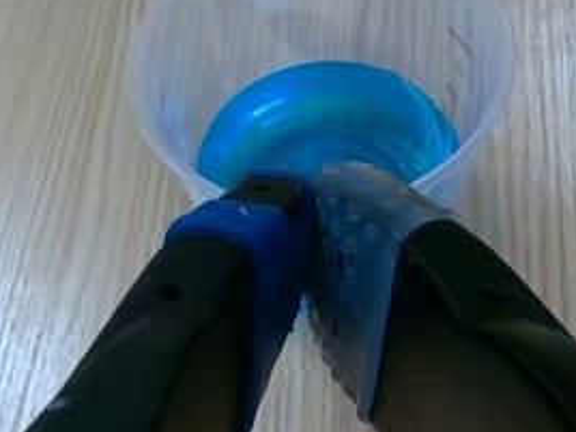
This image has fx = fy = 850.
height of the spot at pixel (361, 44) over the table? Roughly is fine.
4 cm
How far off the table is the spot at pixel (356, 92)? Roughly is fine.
3 cm
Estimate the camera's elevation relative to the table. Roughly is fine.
25 cm
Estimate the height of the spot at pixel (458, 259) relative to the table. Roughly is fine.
16 cm
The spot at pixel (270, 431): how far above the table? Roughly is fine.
0 cm
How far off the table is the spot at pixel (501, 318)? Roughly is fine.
16 cm
